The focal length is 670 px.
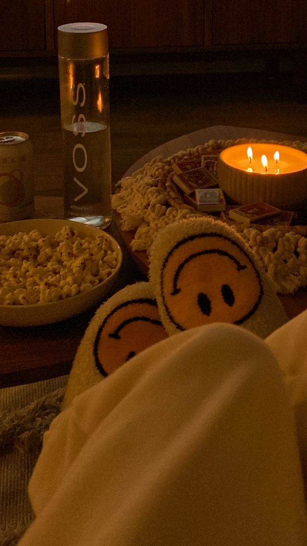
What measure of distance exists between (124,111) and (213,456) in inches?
110

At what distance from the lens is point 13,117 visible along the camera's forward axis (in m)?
2.89

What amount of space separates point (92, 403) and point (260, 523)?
0.14m

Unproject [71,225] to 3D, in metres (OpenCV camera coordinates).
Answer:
(-0.11, -0.07, 0.91)

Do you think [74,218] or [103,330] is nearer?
[103,330]

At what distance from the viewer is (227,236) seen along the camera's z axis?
57 centimetres

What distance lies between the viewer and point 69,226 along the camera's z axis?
0.90 metres

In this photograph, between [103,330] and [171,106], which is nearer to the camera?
[103,330]

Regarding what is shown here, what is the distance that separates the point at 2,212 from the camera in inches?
39.2

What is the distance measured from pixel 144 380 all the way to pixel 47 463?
0.51 feet

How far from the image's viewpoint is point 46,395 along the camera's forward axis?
1.12 metres

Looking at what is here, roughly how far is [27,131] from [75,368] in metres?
2.24

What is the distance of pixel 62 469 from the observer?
1.61 ft

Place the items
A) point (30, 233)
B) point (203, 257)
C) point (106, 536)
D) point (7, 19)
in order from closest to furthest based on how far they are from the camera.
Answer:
point (106, 536) → point (203, 257) → point (30, 233) → point (7, 19)

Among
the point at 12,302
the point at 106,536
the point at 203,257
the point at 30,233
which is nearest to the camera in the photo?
the point at 106,536

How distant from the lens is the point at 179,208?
930mm

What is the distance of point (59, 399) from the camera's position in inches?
43.7

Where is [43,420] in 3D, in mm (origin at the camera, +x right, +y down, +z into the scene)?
(-176, 235, 1066)

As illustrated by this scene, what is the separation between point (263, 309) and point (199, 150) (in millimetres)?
652

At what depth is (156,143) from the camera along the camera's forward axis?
102 inches

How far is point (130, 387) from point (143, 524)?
0.10 m

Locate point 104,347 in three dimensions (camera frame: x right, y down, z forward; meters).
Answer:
(-0.05, 0.07, 0.61)

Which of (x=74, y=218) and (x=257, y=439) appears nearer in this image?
(x=257, y=439)
